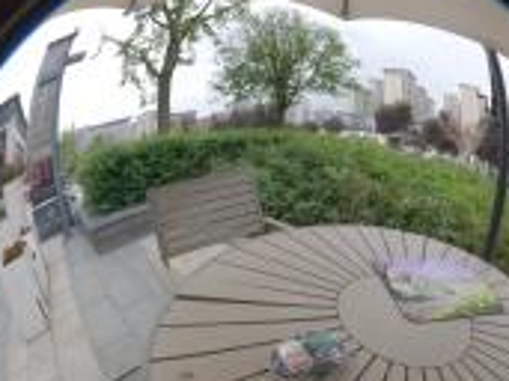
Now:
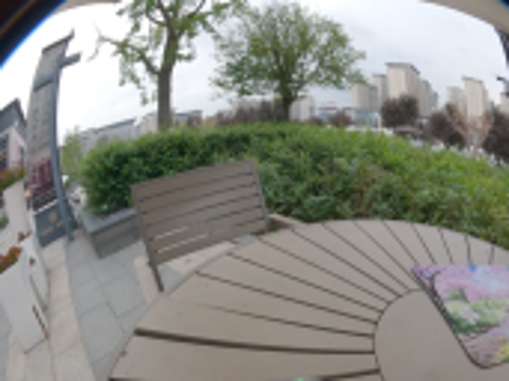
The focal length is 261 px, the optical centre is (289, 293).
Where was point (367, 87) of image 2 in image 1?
[362, 93]
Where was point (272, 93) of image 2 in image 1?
[267, 98]
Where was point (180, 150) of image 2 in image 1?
[178, 153]
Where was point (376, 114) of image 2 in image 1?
[370, 120]
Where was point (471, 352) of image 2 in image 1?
[405, 312]
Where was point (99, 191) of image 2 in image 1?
[100, 191]
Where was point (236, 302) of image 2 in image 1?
[246, 279]
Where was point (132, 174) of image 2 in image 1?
[132, 175]
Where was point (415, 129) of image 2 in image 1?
[408, 135]
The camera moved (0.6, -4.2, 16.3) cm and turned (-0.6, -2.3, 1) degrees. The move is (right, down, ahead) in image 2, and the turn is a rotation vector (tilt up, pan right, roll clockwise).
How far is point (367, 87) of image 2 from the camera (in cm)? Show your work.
Same point in image 1: (362, 93)
Lens distortion: too large to triangulate
Depth by eye: about 458.0 cm
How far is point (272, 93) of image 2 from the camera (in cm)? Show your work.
Same point in image 1: (267, 98)
Lens distortion: too large to triangulate
Depth by eye: about 500.4 cm
